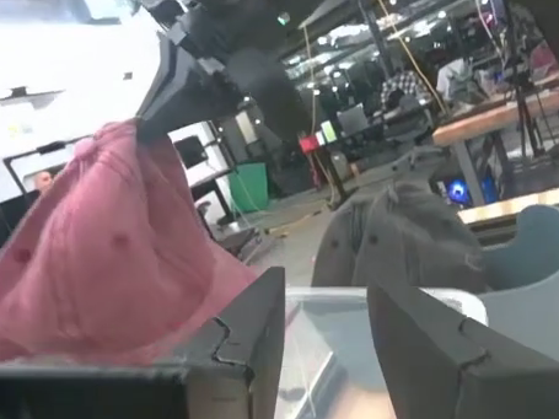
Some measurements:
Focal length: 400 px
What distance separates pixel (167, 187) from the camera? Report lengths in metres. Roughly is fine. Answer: 0.30 metres.
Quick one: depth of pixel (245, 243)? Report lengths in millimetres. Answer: 4420 millimetres.
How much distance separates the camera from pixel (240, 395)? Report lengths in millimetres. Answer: 53 millimetres.
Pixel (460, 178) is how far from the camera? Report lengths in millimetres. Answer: 2353 millimetres.
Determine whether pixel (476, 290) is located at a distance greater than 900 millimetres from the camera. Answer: No.
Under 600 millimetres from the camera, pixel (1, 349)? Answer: Yes.
